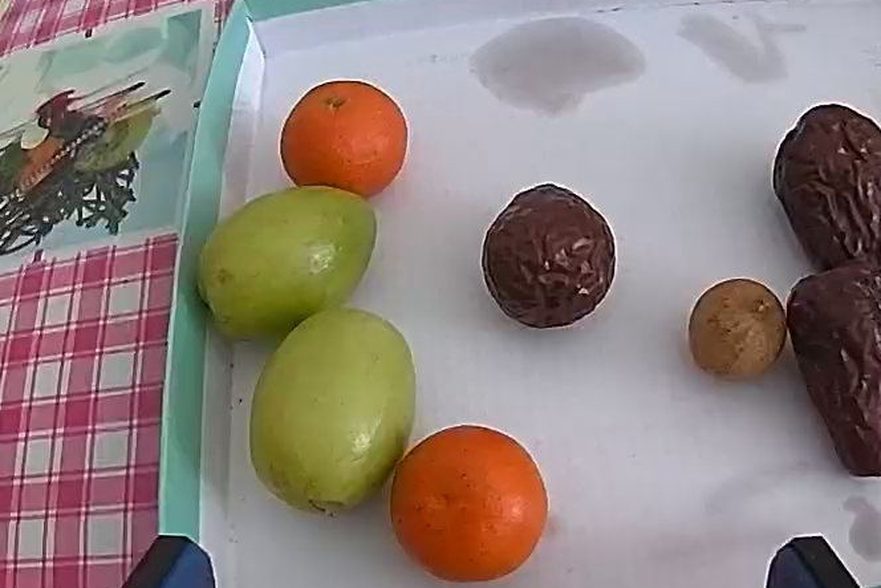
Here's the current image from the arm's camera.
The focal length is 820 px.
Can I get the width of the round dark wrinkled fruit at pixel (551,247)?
It's about 1.4 in across.

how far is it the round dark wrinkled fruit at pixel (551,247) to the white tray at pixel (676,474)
My estimate is 2.6 in.

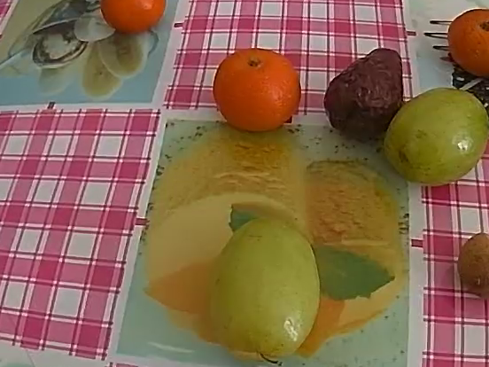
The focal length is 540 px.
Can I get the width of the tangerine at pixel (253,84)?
It's about 1.5 in across.

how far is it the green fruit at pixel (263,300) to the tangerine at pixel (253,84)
My estimate is 3.7 in.

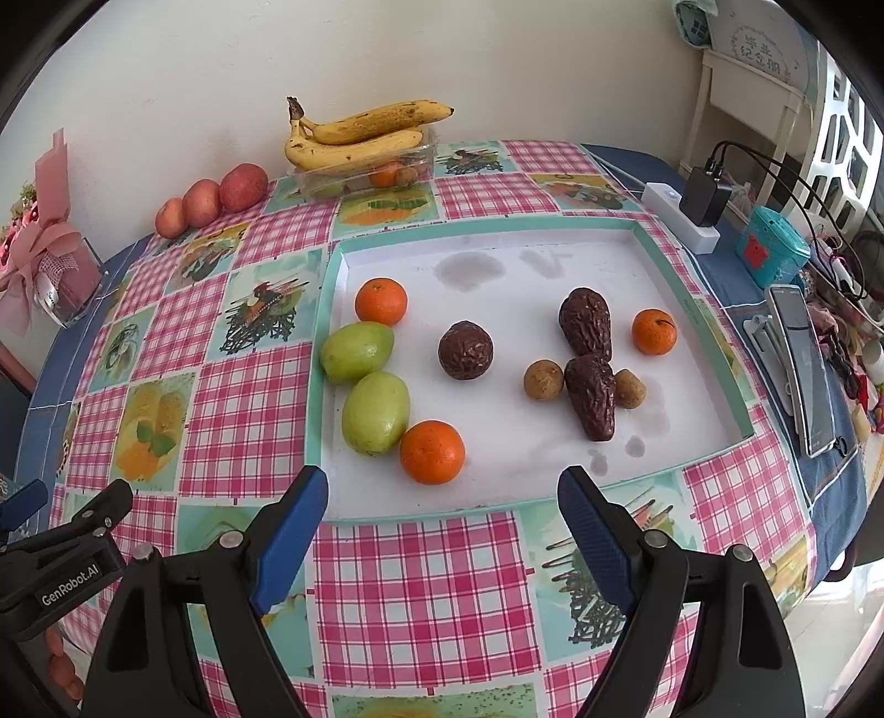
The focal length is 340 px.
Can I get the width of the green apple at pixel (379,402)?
It's about 1.5 in across.

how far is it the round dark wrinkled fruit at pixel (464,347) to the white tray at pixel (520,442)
My estimate is 2.6 in.

